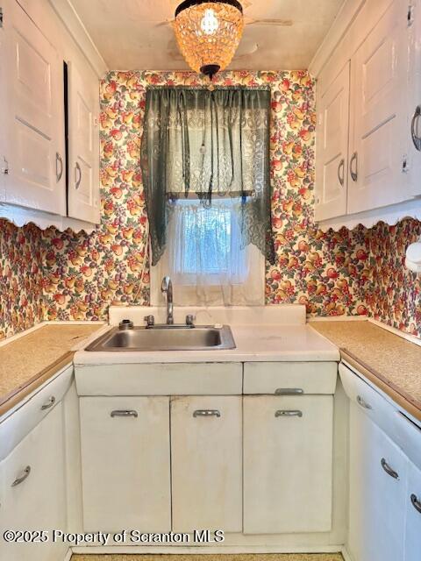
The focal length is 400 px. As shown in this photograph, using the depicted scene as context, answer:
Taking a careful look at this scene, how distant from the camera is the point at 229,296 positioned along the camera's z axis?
7.48 ft

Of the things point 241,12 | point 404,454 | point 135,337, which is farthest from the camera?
point 135,337

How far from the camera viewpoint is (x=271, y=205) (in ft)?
7.48

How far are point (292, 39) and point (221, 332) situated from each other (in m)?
1.47

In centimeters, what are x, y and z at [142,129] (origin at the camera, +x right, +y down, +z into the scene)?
(-38, -85, 225)

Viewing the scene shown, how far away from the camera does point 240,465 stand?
1.69 m

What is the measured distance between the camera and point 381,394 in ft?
4.14

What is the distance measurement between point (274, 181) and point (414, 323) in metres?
1.05

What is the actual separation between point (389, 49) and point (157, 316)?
5.34ft

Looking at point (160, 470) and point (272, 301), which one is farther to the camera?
point (272, 301)

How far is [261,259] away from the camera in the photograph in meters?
2.29

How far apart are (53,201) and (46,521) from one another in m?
1.18

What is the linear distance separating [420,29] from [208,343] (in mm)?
1587

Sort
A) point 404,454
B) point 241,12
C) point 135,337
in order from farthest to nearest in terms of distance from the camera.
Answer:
point 135,337 > point 241,12 > point 404,454

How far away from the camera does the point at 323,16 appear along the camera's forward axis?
68.6 inches

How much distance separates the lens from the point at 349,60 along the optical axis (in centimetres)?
174

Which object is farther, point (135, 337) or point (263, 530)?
point (135, 337)

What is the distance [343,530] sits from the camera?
1.72 m

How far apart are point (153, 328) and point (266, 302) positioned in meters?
0.66

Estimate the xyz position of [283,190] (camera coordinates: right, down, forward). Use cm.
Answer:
(42, -51, 229)

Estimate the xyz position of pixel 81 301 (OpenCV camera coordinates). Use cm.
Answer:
(-74, 12, 229)

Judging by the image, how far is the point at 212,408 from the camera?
168 centimetres
